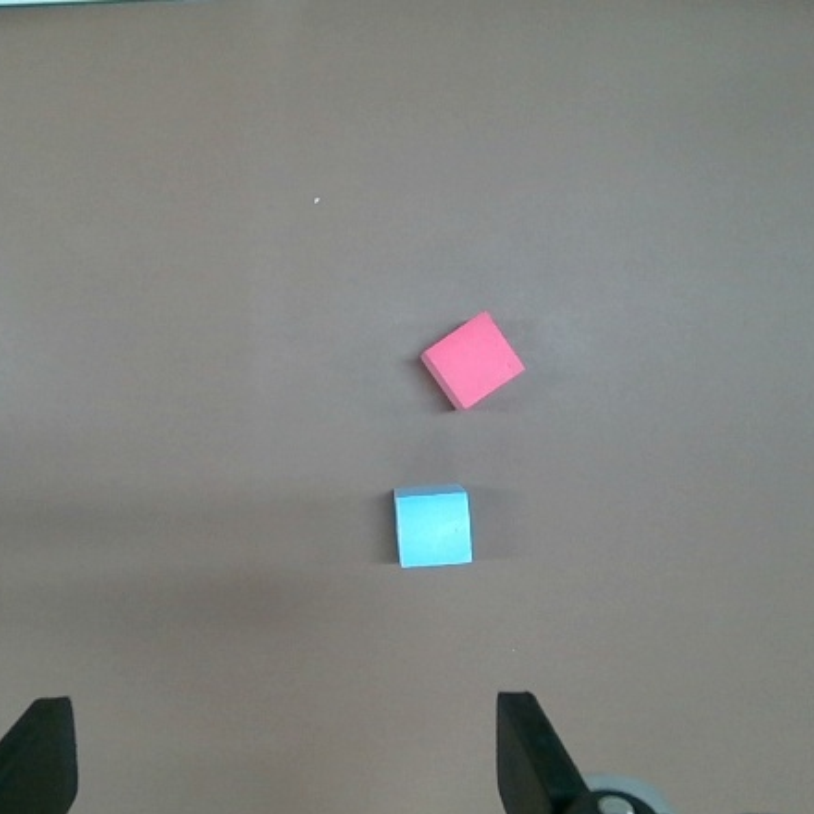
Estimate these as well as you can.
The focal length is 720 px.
### Looking at the light blue cube at [433, 535], how wide is it? Write numbers in words.
Six centimetres

### If I'm looking through this camera, how far away is the light blue cube at [433, 535]? Write numbers in words.
Sixty centimetres

